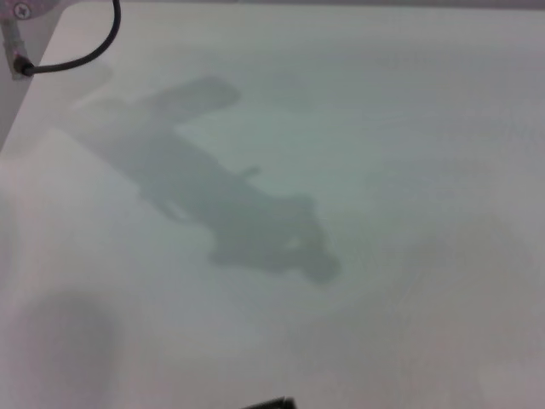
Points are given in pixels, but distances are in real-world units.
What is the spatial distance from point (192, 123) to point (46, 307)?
21.8cm

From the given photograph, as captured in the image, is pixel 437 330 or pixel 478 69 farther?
pixel 478 69

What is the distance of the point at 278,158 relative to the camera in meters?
0.468

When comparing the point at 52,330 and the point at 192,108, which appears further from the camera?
the point at 192,108

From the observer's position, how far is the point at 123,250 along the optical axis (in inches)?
14.96

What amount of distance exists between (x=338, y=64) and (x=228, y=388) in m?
0.375

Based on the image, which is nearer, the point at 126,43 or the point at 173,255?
the point at 173,255

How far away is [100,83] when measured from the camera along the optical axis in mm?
511

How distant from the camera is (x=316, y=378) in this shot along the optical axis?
332mm

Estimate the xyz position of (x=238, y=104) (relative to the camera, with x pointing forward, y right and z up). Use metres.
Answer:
(0.513, -0.039, 0.101)

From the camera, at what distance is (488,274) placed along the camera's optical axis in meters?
0.395

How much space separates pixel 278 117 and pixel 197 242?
173 mm

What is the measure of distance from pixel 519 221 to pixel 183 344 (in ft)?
0.945

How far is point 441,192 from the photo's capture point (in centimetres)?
45.5

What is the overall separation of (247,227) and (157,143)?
4.86 inches

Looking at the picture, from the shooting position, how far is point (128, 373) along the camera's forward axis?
324 millimetres

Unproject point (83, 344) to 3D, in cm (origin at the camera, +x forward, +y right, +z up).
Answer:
(33.2, -12.4, -8.8)

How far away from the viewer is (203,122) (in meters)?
0.492

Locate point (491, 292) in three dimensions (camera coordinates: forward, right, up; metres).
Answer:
(0.384, 0.158, -0.064)

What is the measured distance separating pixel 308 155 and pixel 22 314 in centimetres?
26.4

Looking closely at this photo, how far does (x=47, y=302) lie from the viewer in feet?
1.142
